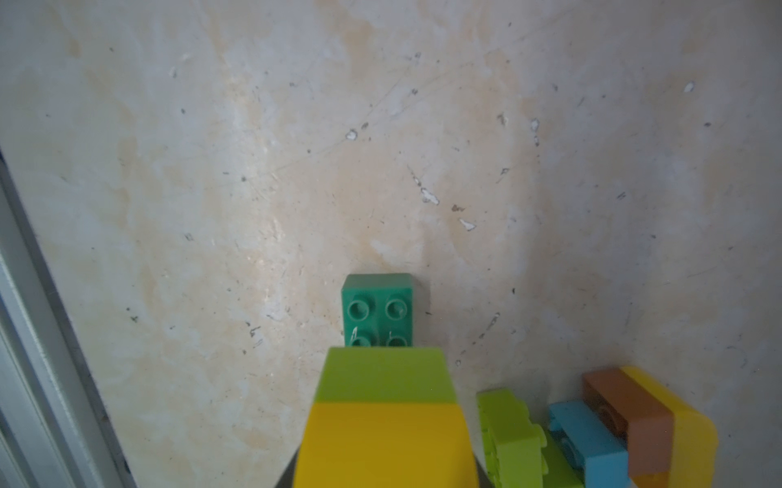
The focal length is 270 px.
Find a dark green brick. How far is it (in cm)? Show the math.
Location: (378, 310)
Opposite edges: (342, 310), (412, 310)
Size in pixels = 412 − 342 = 70 px
Physical size ≈ 3.1 cm
Distance = focal length × physical size / size in pixels = 270 × 3.1 / 70 = 12.0 cm
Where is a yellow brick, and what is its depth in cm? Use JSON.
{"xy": [385, 443], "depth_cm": 5.8}
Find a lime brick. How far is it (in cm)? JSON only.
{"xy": [383, 376], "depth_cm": 7.2}
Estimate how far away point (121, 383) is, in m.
0.155
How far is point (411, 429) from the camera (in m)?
0.060
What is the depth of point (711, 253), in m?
0.131
